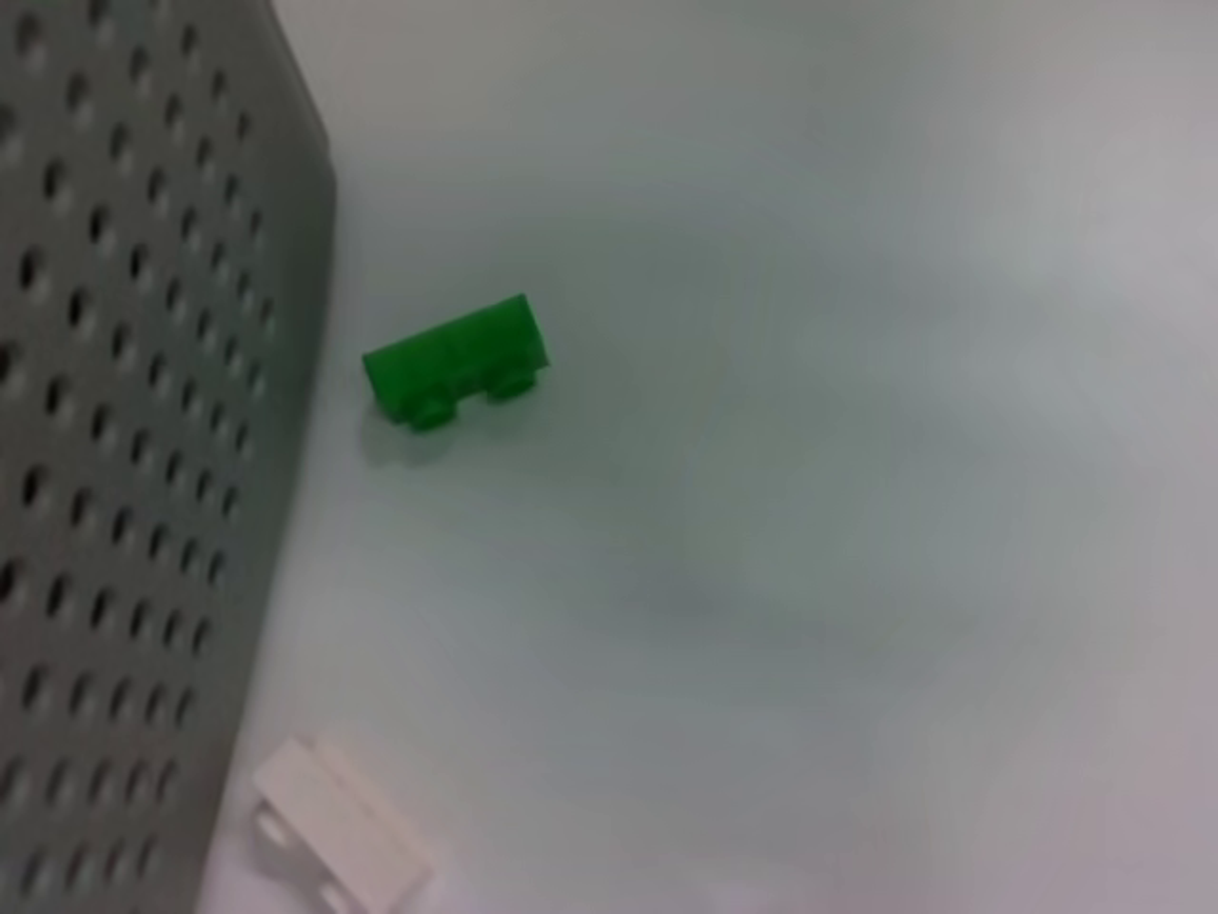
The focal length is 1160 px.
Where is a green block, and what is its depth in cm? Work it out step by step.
Location: (459, 360)
Edge pixels: (375, 401), (541, 336)
Apparent size = √((541 − 375)² + (401 − 336)²) = 178 px
Real size ≈ 3.2 cm
Depth = focal length × real size / apparent size = 1160 × 3.2 / 178 = 20.9 cm
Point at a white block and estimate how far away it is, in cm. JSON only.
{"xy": [345, 850], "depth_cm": 18.7}
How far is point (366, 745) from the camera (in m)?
0.204
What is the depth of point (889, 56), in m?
0.232
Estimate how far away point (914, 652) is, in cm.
20.3
